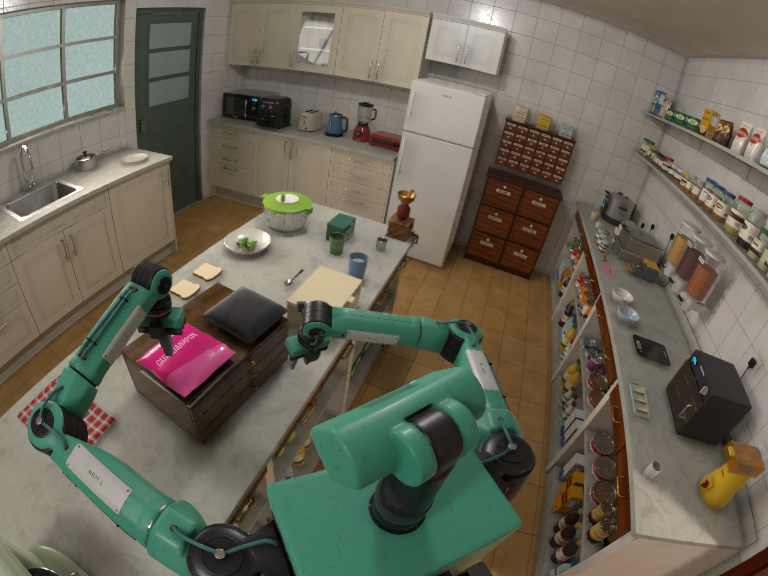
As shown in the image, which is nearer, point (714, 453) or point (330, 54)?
point (714, 453)

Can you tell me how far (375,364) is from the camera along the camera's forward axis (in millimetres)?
2572

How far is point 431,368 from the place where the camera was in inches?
103.24

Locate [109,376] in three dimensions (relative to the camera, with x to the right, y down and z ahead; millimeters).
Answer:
(-920, 297, 1087)

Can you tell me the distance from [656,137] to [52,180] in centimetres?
502.1

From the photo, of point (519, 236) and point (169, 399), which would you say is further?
point (519, 236)

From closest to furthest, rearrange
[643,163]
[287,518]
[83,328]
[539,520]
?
1. [287,518]
2. [539,520]
3. [83,328]
4. [643,163]

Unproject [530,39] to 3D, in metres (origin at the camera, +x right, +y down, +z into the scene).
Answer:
(1.289, -2.186, 2.852)

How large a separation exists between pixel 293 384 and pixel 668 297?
7.970 ft

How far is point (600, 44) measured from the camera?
264.3cm

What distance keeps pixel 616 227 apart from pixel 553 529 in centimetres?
243.0

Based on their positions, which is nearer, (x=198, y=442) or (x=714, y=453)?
(x=198, y=442)

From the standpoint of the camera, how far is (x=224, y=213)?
391.6 centimetres

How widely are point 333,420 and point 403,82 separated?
337.2 centimetres

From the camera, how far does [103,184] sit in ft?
7.059

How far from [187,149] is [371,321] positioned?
12.045ft

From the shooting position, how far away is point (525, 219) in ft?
11.382

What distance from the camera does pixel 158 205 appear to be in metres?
2.786

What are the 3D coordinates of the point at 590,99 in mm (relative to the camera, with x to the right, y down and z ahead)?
(1845, -1684, 2937)

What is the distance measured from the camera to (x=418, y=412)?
0.426 meters

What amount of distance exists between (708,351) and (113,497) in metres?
2.427

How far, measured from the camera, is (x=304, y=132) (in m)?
3.591

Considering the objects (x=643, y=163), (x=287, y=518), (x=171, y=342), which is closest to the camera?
(x=287, y=518)
